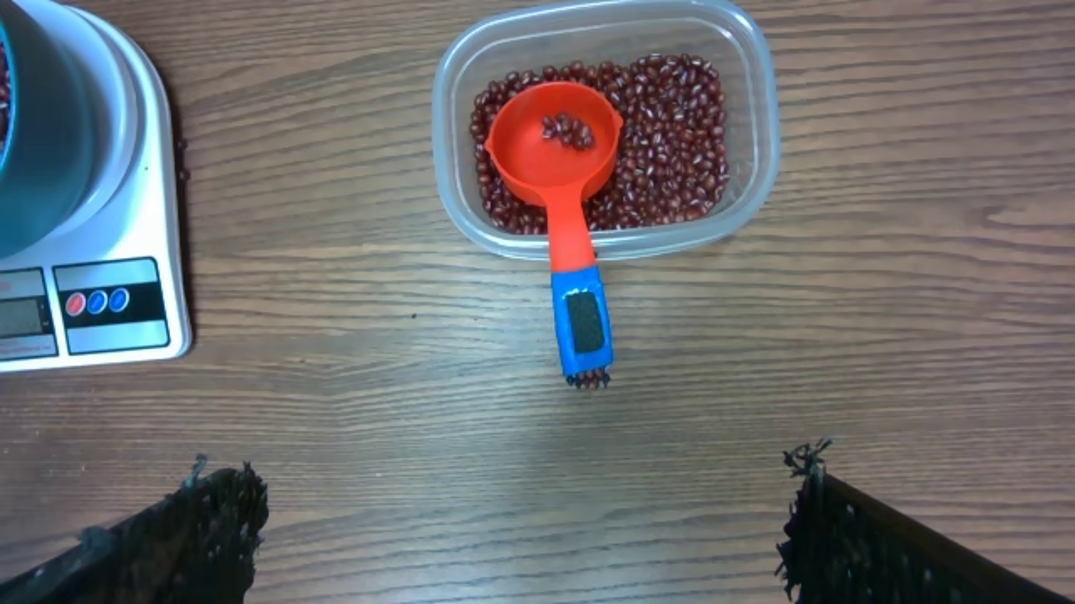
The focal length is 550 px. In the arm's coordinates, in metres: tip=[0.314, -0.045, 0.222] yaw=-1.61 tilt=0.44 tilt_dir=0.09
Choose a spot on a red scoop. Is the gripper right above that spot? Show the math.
Red scoop: at (534, 158)
Spot straight below the gripper: (558, 361)
Error right in the picture ~ -0.012 m
Error up in the picture ~ 0.113 m
Picture right, in the arm's axes = (cos(yaw), sin(yaw)) = (cos(-1.61), sin(-1.61)) = (-0.039, -0.999)
Picture up, in the arm's axes = (-sin(yaw), cos(yaw)) = (0.999, -0.039)
Move = error right * picture right + error up * picture up = -0.012 * (-0.039, -0.999) + 0.113 * (0.999, -0.039) = (0.113, 0.008) m
Target = tip + move = (0.314, -0.045) + (0.113, 0.008) = (0.427, -0.037) m
Distance to move = sqrt(0.113**2 + 0.008**2) = 0.113 m
Lined up (within 0.02 m)? 0.113 >= 0.02, so no
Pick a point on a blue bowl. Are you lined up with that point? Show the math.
Blue bowl: at (46, 160)
Spot straight below the gripper: (558, 361)
Error right in the picture ~ -0.249 m
Error up in the picture ~ 0.102 m
Picture right, in the arm's axes = (cos(yaw), sin(yaw)) = (cos(-1.61), sin(-1.61)) = (-0.039, -0.999)
Picture up, in the arm's axes = (-sin(yaw), cos(yaw)) = (0.999, -0.039)
Move = error right * picture right + error up * picture up = -0.249 * (-0.039, -0.999) + 0.102 * (0.999, -0.039) = (0.112, 0.245) m
Target = tip + move = (0.314, -0.045) + (0.112, 0.245) = (0.426, 0.200) m
Distance to move = sqrt(0.112**2 + 0.245**2) = 0.269 m
Lined up (within 0.02 m)? 0.269 >= 0.02, so no
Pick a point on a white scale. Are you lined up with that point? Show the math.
White scale: at (91, 284)
Spot straight below the gripper: (558, 361)
Error right in the picture ~ -0.283 m
Error up in the picture ~ 0.044 m
Picture right, in the arm's axes = (cos(yaw), sin(yaw)) = (cos(-1.61), sin(-1.61)) = (-0.039, -0.999)
Picture up, in the arm's axes = (-sin(yaw), cos(yaw)) = (0.999, -0.039)
Move = error right * picture right + error up * picture up = -0.283 * (-0.039, -0.999) + 0.044 * (0.999, -0.039) = (0.055, 0.281) m
Target = tip + move = (0.314, -0.045) + (0.055, 0.281) = (0.369, 0.236) m
Distance to move = sqrt(0.055**2 + 0.281**2) = 0.286 m
Lined up (within 0.02 m)? 0.286 >= 0.02, so no
